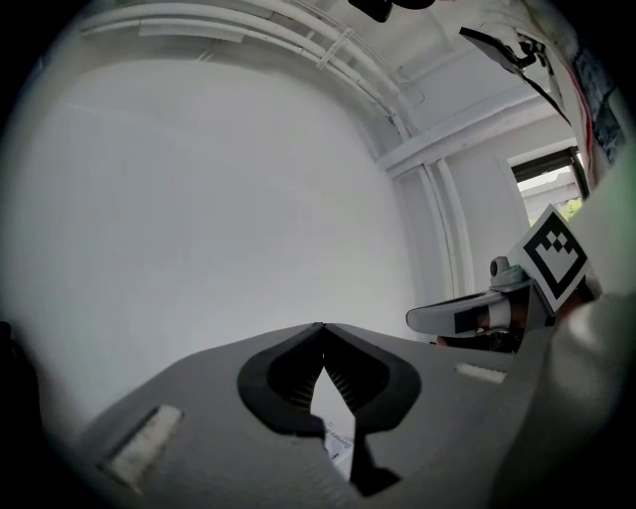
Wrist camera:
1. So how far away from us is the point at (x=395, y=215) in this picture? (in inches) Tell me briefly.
The depth is 49 inches.
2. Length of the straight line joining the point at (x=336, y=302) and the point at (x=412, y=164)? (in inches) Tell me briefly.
I get 55 inches.
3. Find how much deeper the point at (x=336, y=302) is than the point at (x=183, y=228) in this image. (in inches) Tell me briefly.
12 inches, approximately.
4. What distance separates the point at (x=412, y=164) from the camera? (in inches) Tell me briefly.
Estimated at 45 inches.
